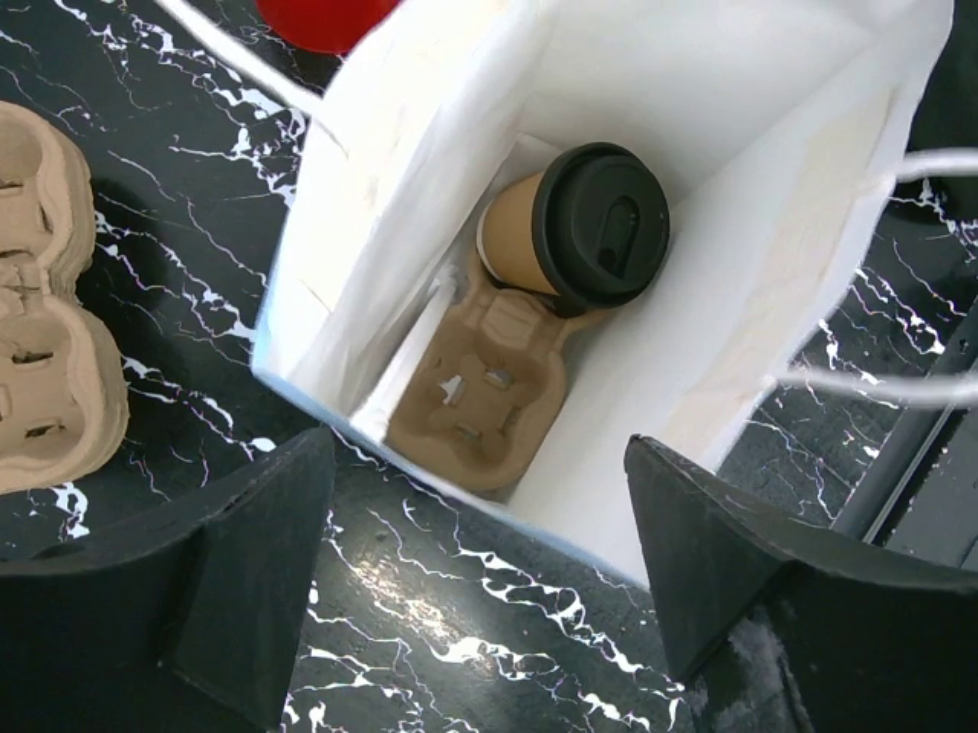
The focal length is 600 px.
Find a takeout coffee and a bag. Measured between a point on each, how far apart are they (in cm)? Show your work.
Takeout coffee: pixel (575, 232), depth ≈ 30.0 cm
Bag: pixel (766, 110), depth ≈ 25.3 cm
Difference in the image plane ≈ 8.6 cm
Depth difference = 30.0 - 25.3 = 4.7 cm
Distance = √(difference in the image plane² + depth difference²) = √(8.6² + 4.7²) = 9.8 cm
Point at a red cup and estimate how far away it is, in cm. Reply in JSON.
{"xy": [327, 26], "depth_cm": 39.4}
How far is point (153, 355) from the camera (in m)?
0.390
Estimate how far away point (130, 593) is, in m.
0.064
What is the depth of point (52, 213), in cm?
32.6
